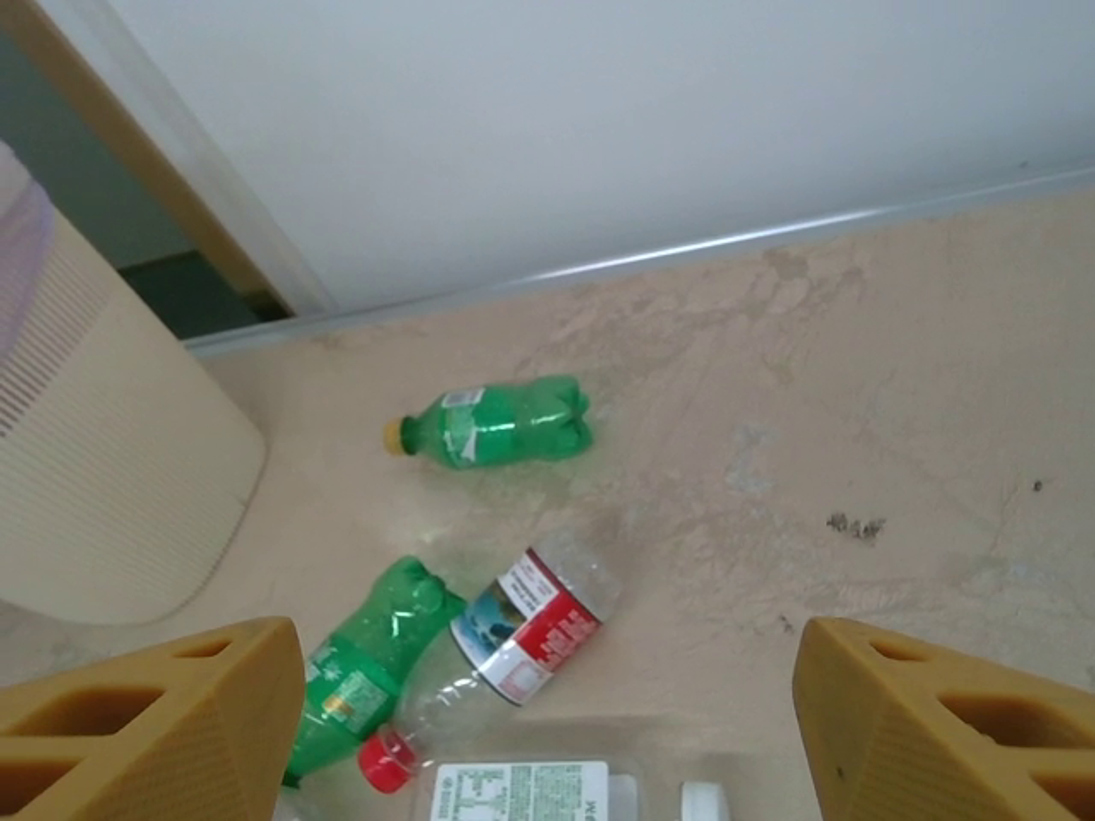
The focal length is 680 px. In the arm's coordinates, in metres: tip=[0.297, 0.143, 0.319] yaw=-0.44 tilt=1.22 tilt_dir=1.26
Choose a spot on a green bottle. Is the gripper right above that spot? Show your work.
Green bottle: at (485, 426)
Spot straight below the gripper: below the picture
Error right in the picture ≈ -0.136 m
Error up in the picture ≈ 0.272 m
Picture right, in the arm's axes = (cos(yaw), sin(yaw)) = (cos(-0.44), sin(-0.44)) = (0.905, -0.426)
Picture up, in the arm's axes = (-sin(yaw), cos(yaw)) = (0.426, 0.905)
Move = error right × picture right + error up × picture up = -0.136 × (0.905, -0.426) + 0.272 × (0.426, 0.905) = (-0.007, 0.304) m
New position = tip + move = (0.297, 0.143) + (-0.007, 0.304) = (0.290, 0.447) m
Distance to move = √((-0.007)² + 0.304²) = 0.304 m
Lined up (within 0.02 m)? 0.304 ≥ 0.02, so no
